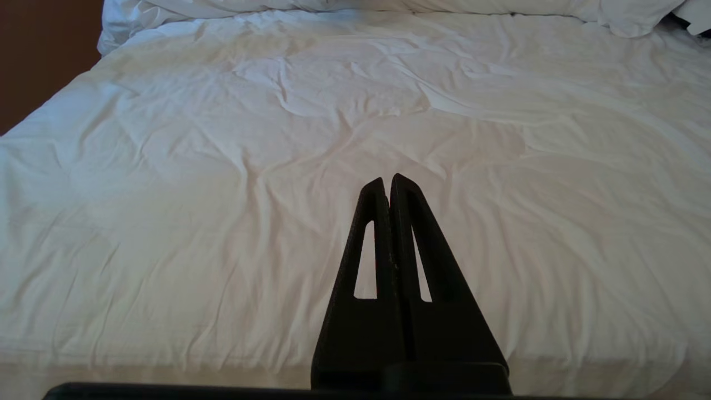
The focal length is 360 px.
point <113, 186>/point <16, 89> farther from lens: point <16, 89>
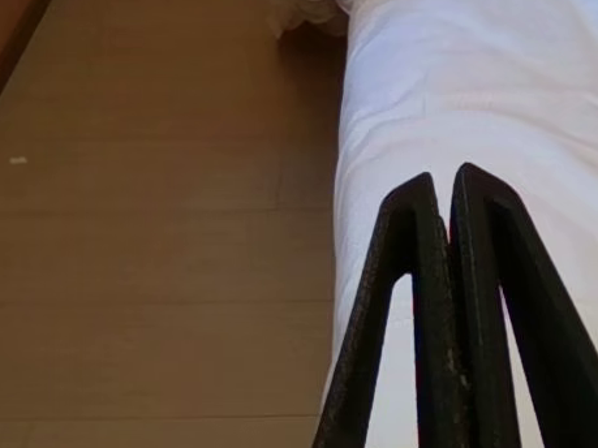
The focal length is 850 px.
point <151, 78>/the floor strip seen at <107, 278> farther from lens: point <151, 78>
